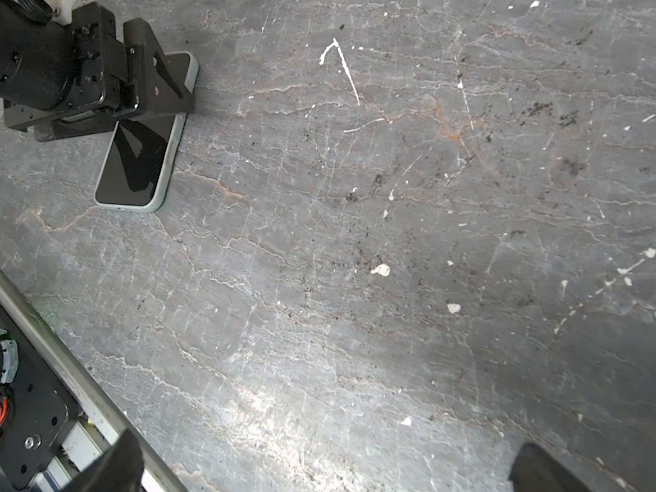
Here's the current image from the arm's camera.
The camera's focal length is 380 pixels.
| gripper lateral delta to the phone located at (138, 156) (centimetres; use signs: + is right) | -16.9 |
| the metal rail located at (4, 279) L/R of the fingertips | left |
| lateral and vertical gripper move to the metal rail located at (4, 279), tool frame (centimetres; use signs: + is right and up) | [-31.5, -11.0] |
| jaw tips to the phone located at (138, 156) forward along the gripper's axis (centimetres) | 28.2 |
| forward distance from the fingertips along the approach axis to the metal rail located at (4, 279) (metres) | 0.260 |
